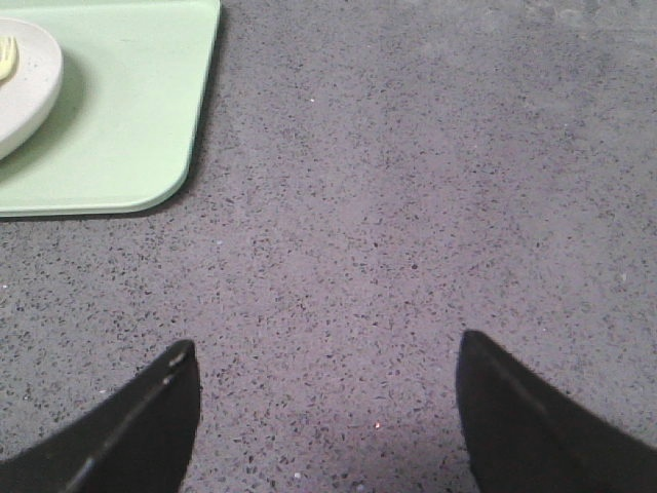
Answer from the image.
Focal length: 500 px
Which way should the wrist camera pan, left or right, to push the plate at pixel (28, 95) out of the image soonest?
right
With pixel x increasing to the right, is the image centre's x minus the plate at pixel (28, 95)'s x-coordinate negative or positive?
positive
